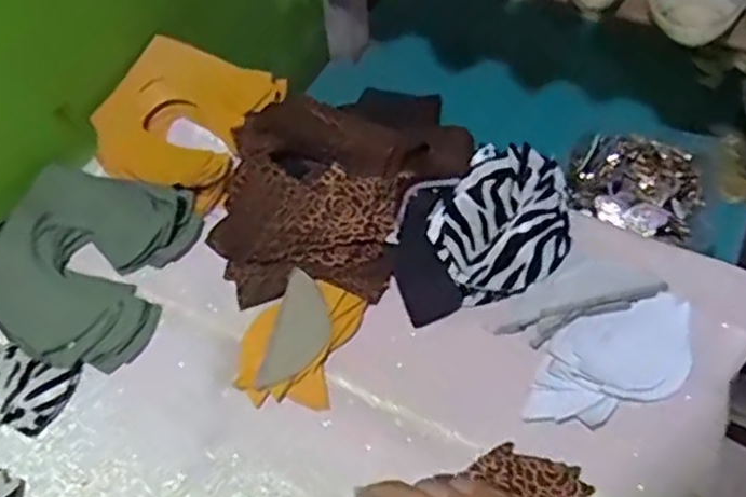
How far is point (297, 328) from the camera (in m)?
0.605
